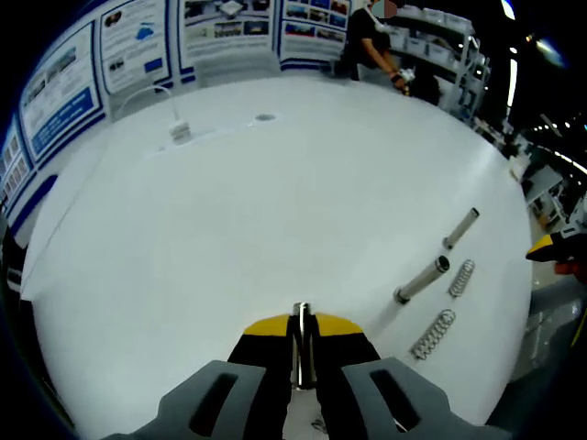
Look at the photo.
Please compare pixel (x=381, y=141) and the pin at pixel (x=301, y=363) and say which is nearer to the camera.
the pin at pixel (x=301, y=363)
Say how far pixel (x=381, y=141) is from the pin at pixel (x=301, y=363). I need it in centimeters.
37.2 cm
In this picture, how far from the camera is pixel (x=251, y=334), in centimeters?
8.2 cm
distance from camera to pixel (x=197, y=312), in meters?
0.123 m
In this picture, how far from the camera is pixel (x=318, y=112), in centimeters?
39.9 cm
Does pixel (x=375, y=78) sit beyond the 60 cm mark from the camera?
yes
